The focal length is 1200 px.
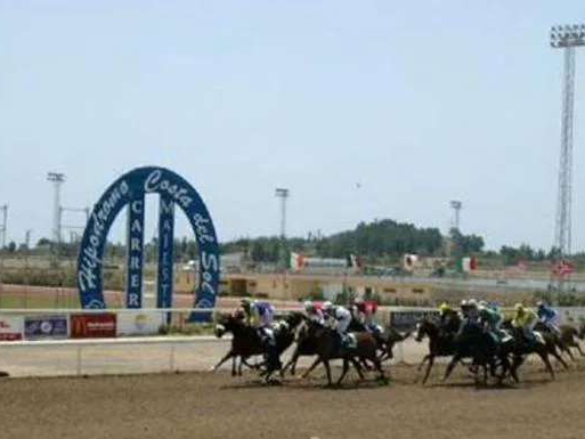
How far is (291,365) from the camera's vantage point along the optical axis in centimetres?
2381

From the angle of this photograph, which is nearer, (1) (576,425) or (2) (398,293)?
(1) (576,425)

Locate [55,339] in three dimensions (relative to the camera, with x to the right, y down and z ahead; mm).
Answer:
(-5292, 2672, 26700)

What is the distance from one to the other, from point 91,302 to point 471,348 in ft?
45.8

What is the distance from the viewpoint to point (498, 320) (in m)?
23.4

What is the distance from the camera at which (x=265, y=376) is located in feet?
76.2

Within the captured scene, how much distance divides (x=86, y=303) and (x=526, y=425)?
1906 cm

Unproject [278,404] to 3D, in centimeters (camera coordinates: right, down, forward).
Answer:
(-21, 289, 1873)

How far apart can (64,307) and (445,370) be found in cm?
2351

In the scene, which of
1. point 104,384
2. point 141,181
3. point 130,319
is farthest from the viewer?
point 141,181

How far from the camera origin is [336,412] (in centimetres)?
1780

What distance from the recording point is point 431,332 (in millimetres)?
23712

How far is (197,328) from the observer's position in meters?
32.8

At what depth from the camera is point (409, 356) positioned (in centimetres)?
3087

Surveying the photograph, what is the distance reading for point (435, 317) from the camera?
1141 inches

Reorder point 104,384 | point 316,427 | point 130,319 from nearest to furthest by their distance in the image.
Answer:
point 316,427 → point 104,384 → point 130,319

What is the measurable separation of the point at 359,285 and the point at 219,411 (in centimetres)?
5651

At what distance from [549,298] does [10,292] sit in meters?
28.9

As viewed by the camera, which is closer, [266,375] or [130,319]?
[266,375]

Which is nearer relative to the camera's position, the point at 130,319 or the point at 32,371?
the point at 32,371

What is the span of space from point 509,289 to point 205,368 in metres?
44.3

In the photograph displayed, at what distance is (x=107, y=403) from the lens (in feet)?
60.1

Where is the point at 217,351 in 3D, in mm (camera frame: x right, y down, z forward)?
(-1754, 3083, 27879)
